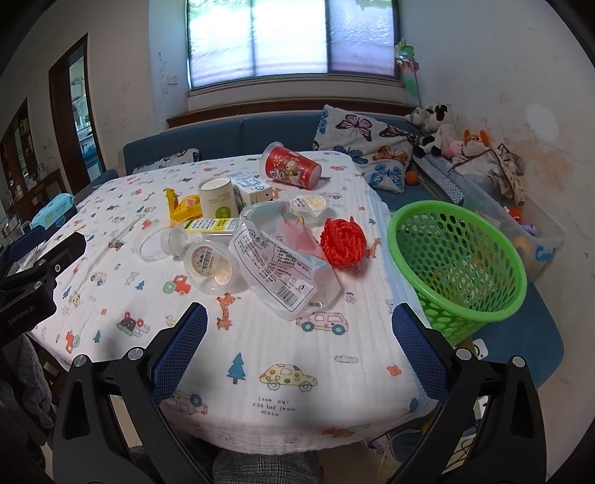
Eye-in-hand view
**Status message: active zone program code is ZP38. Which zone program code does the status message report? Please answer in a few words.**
Code ZP38

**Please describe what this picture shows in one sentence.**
A gripper with two blue-padded jaws faces a table covered with a patterned cloth, on which assorted containers and packages are gathered, with a green basket and a blue sofa nearby.

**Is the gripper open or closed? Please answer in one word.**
Open

**Is the small round pudding cup @ (211, 264) farther from the camera than the patterned tablecloth @ (260, 335), or is it the other way around?**
small round pudding cup

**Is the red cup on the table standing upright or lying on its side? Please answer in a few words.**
Lying on its side

